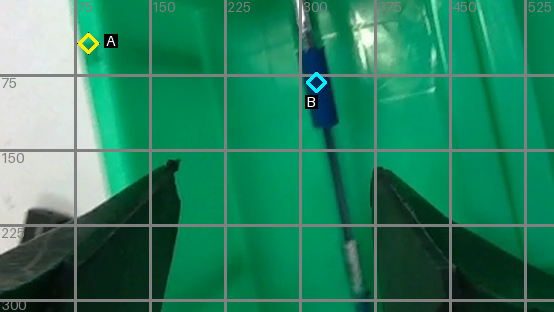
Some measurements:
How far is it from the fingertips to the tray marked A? 7.9 centimeters
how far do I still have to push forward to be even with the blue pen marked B 5.7 centimeters
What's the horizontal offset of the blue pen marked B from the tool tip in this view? right by 1.4 centimeters
